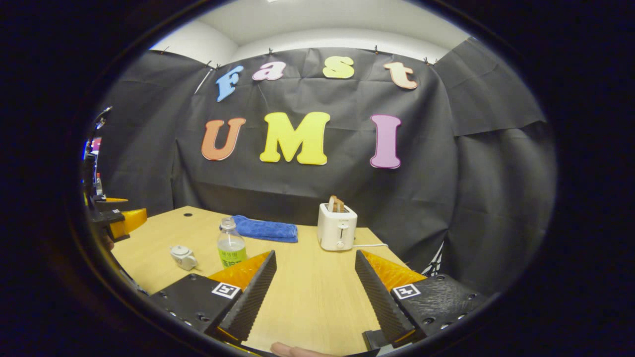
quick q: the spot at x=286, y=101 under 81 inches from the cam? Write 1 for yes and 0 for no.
1
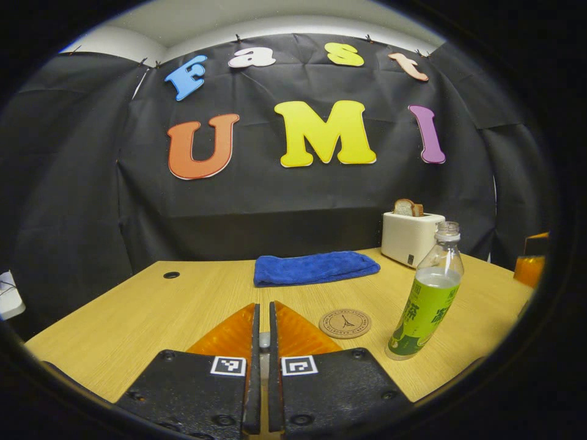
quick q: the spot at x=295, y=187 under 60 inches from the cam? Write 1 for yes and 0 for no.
1
